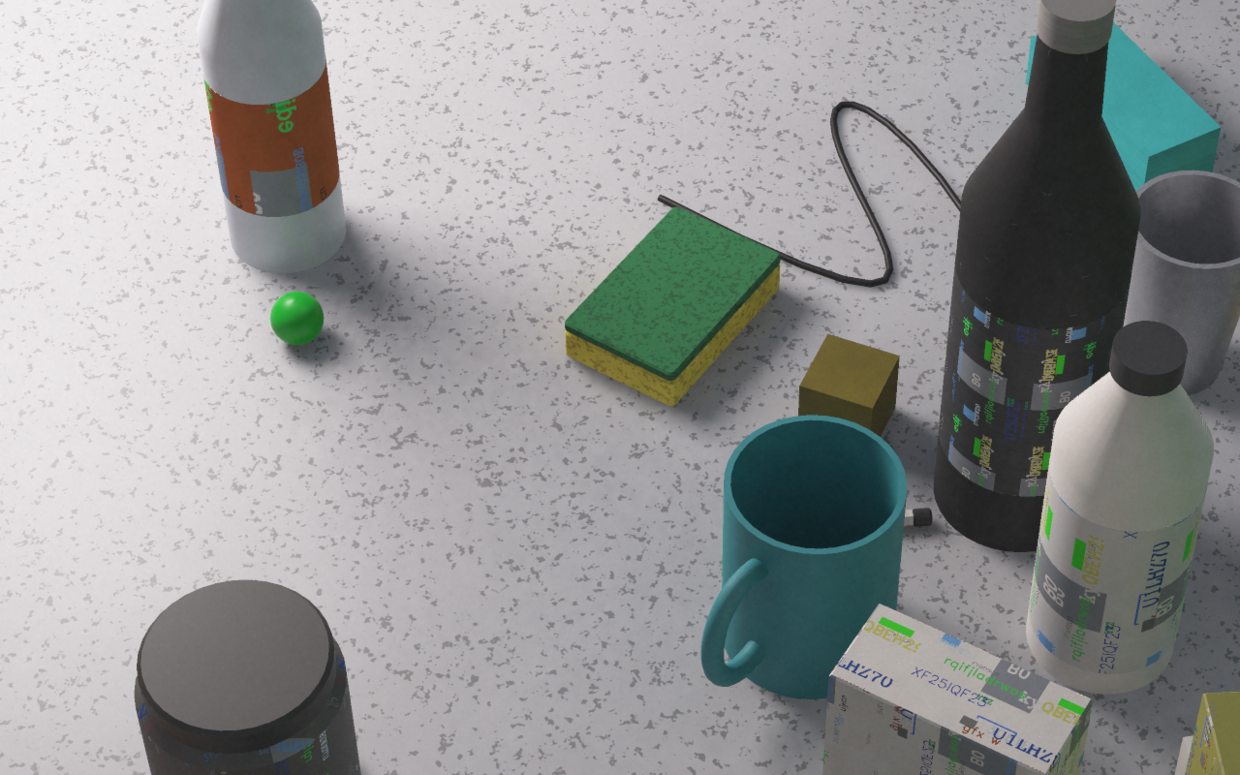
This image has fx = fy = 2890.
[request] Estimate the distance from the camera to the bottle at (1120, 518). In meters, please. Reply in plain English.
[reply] The range from the camera to the bottle at (1120, 518) is 1.19 m.
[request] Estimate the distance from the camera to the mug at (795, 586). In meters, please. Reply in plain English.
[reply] The range from the camera to the mug at (795, 586) is 1.23 m.
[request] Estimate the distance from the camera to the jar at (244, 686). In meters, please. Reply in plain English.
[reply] The range from the camera to the jar at (244, 686) is 1.17 m.
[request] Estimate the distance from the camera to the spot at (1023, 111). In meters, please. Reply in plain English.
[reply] The range from the camera to the spot at (1023, 111) is 1.19 m.
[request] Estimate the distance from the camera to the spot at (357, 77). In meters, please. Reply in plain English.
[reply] The range from the camera to the spot at (357, 77) is 1.57 m.
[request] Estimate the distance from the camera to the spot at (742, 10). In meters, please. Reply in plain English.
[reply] The range from the camera to the spot at (742, 10) is 1.60 m.
